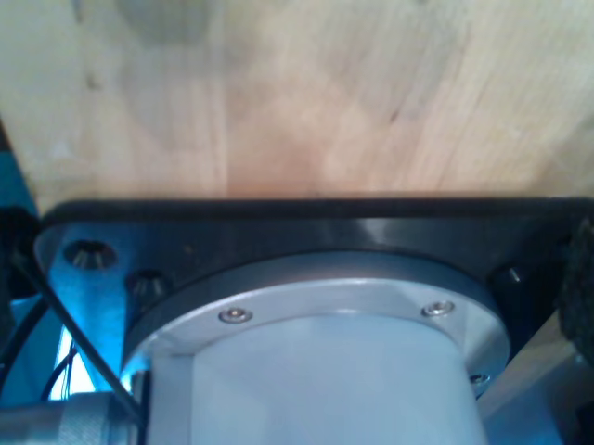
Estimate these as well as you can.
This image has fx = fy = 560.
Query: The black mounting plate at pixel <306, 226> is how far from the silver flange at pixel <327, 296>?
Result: 2.2 centimeters
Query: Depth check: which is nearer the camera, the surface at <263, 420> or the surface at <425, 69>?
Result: the surface at <425, 69>
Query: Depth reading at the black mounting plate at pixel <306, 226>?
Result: 12.9 centimeters
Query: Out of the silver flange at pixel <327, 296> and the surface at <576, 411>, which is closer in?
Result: the silver flange at pixel <327, 296>
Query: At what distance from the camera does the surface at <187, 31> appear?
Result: 9.3 centimeters
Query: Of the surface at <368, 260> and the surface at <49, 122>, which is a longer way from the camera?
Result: the surface at <368, 260>
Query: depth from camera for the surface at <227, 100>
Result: 10.5 centimeters
